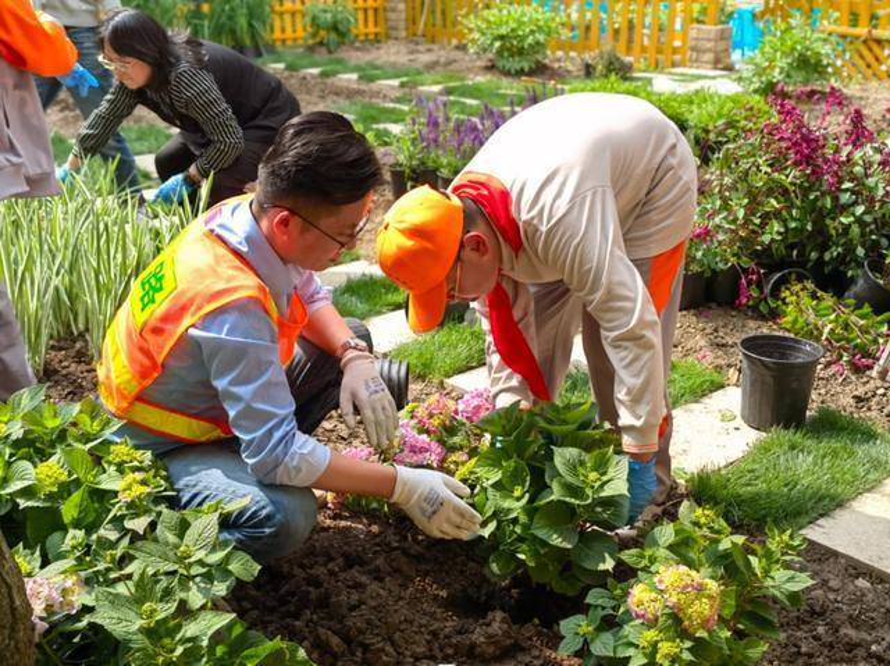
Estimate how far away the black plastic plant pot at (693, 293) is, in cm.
435.5
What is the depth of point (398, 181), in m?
5.957
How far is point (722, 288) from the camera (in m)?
4.383
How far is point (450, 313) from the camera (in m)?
4.277
